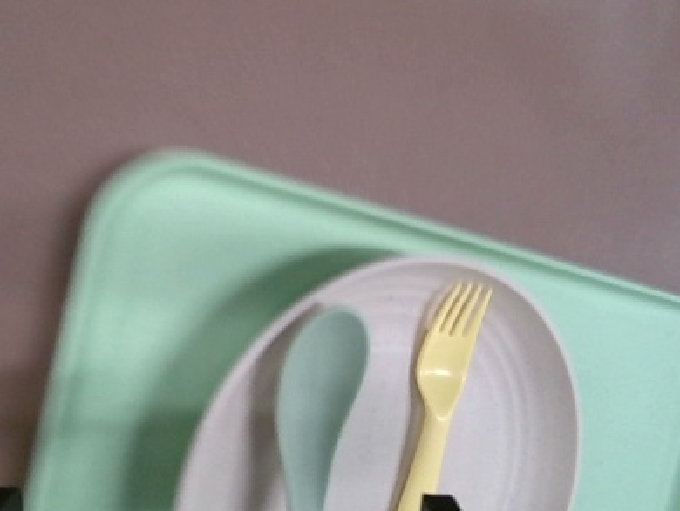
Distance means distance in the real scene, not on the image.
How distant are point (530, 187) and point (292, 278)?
141 millimetres

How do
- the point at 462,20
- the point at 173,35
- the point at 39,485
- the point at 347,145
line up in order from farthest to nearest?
the point at 462,20, the point at 347,145, the point at 173,35, the point at 39,485

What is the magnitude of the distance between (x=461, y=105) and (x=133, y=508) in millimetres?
218

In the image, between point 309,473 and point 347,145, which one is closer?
point 309,473

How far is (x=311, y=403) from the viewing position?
0.25 meters

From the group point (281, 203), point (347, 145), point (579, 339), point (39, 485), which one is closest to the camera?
point (39, 485)

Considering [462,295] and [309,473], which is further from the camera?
[462,295]

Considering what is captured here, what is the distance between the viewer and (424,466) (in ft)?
0.96

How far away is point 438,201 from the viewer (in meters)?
0.31

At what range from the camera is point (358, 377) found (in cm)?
26.2

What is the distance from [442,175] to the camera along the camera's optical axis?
1.018 feet

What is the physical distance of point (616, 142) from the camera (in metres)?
0.37

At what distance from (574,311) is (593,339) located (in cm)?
2.3

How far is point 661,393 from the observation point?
0.41 m

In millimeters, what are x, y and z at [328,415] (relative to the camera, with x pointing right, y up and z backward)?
(-5, -61, -255)

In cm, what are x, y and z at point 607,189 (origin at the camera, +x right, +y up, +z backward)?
(13.8, 3.4, -37.0)

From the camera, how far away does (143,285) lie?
0.758ft

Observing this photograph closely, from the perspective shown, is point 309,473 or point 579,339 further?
point 579,339

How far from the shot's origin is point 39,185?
0.716ft

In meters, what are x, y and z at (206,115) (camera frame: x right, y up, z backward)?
(-0.049, 0.051, -0.247)

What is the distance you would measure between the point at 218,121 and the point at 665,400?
31.3 cm

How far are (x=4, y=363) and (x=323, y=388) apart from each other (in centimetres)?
11.4

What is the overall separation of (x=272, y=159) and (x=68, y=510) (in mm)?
149
